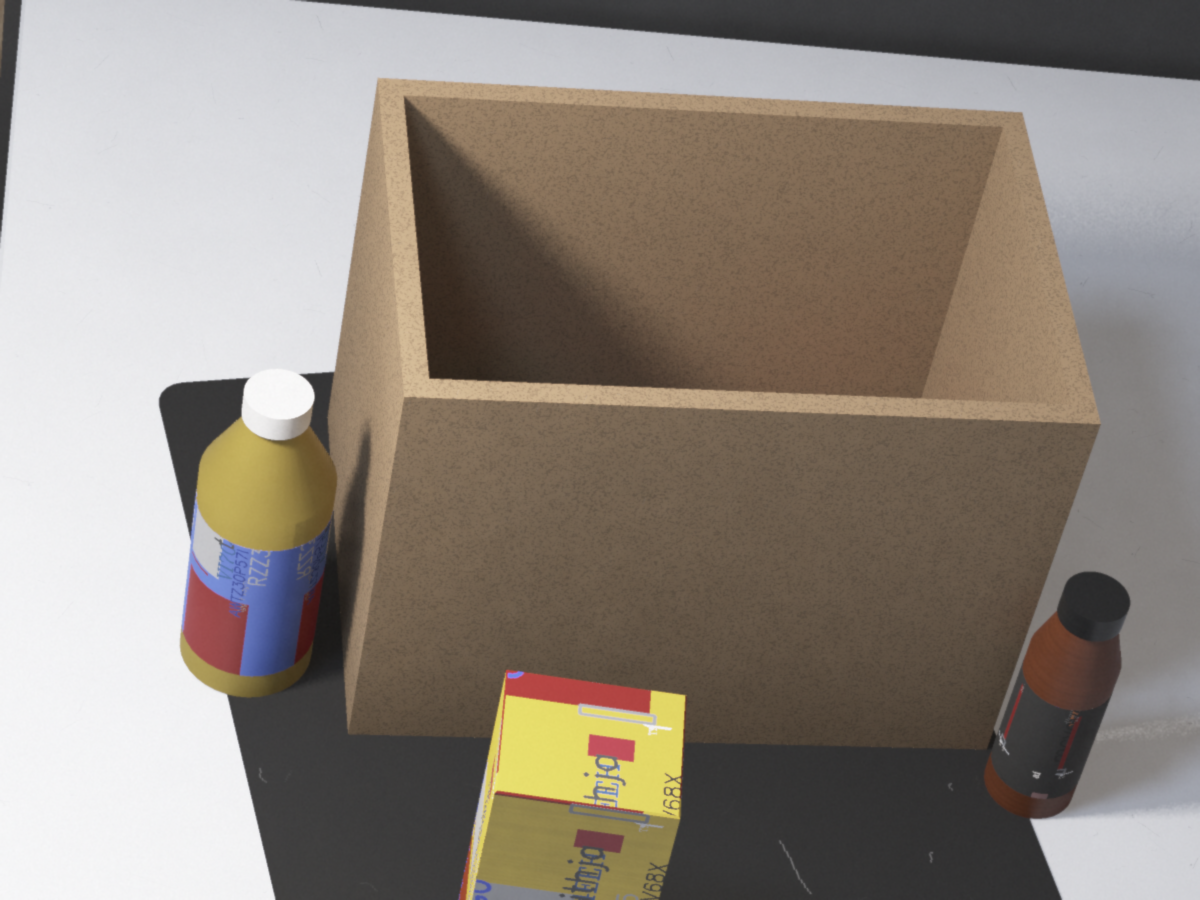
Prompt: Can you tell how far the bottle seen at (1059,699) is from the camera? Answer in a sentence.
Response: It's about 5.7 ft away.

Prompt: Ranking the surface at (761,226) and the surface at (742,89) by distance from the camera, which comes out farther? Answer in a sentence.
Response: The more distant is the surface at (742,89).

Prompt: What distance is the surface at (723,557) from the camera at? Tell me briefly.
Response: Approximately 5.6 ft.

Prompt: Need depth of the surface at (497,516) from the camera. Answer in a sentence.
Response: It's 5.5 ft away.

